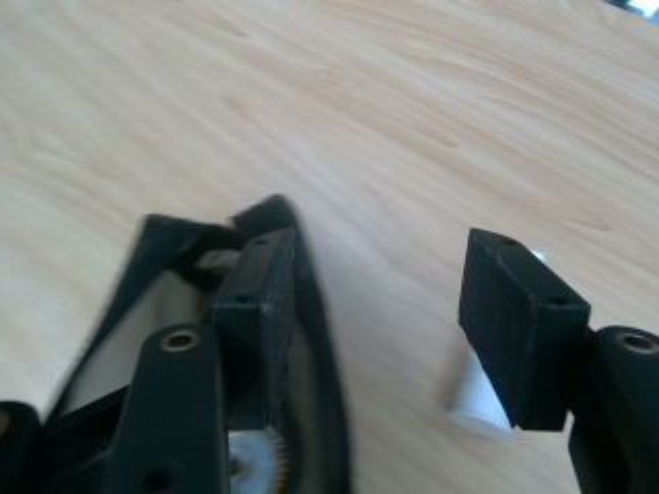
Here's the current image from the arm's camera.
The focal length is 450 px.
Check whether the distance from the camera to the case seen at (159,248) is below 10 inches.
yes

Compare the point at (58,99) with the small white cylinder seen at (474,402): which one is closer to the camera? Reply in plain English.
The small white cylinder seen at (474,402) sits closer.

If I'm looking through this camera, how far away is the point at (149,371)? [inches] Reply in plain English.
Its depth is about 2.5 inches.

